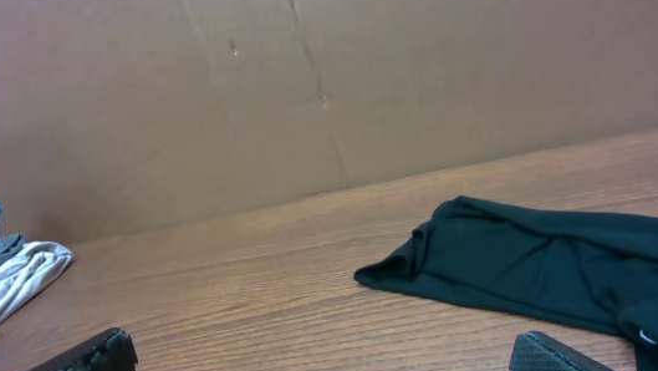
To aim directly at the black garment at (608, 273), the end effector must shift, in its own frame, down.
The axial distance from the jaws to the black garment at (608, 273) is 7 inches.
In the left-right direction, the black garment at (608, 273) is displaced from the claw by 9 inches to the right.
